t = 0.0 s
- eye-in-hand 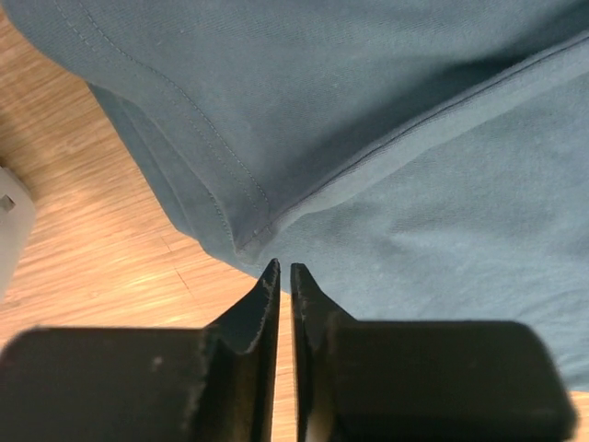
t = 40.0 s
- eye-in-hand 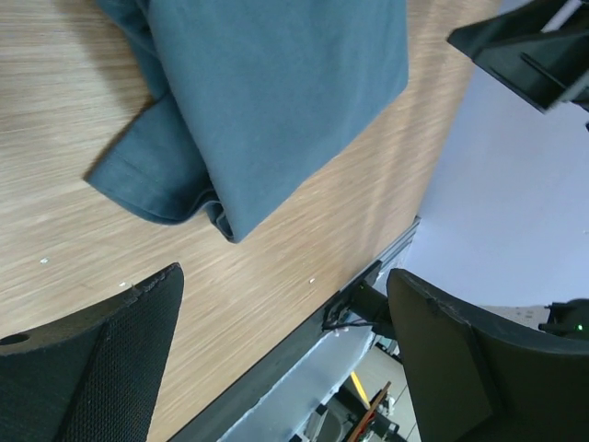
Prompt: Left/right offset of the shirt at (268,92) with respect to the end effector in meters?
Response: 0.012 meters left.

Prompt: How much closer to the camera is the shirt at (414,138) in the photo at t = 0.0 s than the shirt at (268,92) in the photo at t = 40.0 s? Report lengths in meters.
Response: 0.085 meters.

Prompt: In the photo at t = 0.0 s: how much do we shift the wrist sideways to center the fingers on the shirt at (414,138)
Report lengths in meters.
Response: 0.047 meters right.

